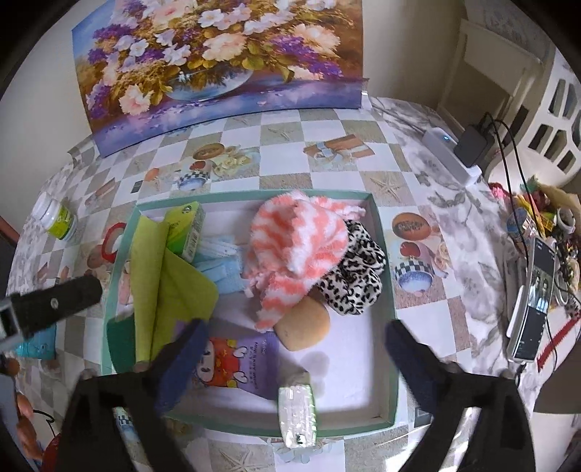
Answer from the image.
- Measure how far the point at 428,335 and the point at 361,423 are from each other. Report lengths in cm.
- 11.0 cm.
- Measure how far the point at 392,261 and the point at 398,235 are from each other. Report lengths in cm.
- 3.5 cm.
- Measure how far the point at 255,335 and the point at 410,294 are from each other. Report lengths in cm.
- 15.9 cm.
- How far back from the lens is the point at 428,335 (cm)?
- 18.9 cm.
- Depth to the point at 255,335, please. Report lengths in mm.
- 185 mm.
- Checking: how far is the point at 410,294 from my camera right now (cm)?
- 20.8 cm.
